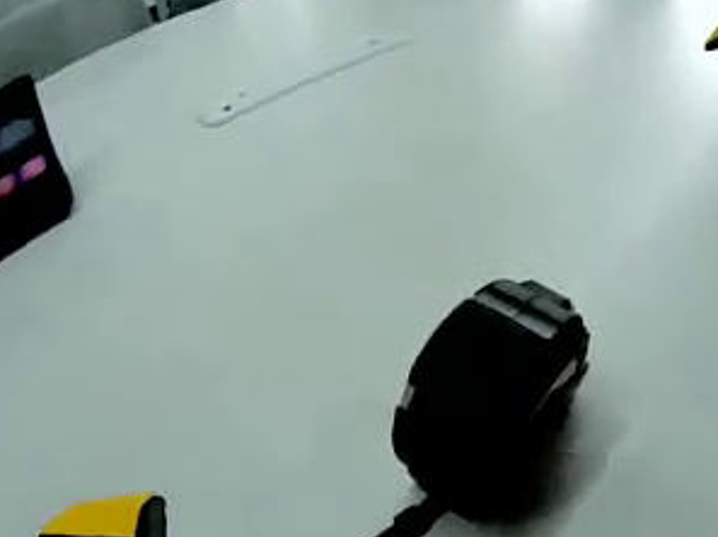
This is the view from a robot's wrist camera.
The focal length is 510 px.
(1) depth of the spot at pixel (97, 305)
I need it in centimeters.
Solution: 33.3
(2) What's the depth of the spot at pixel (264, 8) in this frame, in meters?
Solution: 0.920
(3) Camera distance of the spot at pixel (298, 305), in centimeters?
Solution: 31.1
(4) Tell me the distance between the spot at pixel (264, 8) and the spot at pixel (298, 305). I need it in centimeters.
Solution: 82.7
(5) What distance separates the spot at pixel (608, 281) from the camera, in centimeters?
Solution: 28.8
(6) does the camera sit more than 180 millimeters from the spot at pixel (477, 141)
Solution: yes
